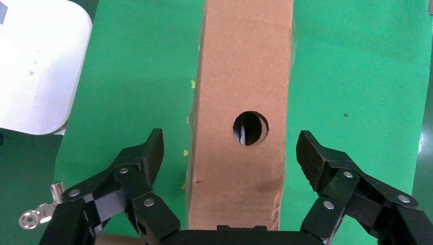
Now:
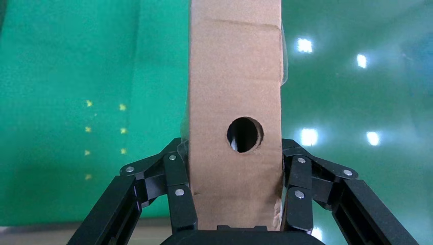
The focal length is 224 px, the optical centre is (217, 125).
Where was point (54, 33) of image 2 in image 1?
out of view
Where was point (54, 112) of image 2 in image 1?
[149, 90]
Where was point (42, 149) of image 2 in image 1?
[132, 137]
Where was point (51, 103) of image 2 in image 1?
[147, 79]
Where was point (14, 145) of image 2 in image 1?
[104, 128]
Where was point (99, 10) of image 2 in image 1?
out of view
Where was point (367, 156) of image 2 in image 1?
out of view
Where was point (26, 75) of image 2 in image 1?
[122, 40]
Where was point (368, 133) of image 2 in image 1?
out of view
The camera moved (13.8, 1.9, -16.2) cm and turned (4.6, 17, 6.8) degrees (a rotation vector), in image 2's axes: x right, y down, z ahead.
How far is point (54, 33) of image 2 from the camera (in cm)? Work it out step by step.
In image 1: out of view, so can't triangulate
Estimated depth ≈ 52.4 cm
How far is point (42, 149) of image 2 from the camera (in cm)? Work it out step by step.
In image 1: (132, 137)
Lens distortion: small
Corrected for the turn = (132, 137) rotated by (-4.6, -17, -6.8) degrees = (46, 176)
Shift in y = 176 - 149 = 27 px
Pixels from centre = 176 - 125 = 51 px
Depth = (focal length · move down - pixels from centre · move ahead) / shift = (224 · 1.9 - 51 · (-16.2)) / 27 = (425.6 - (-826.2)) / 27 = 1251.8 / 27 = 46.4 cm
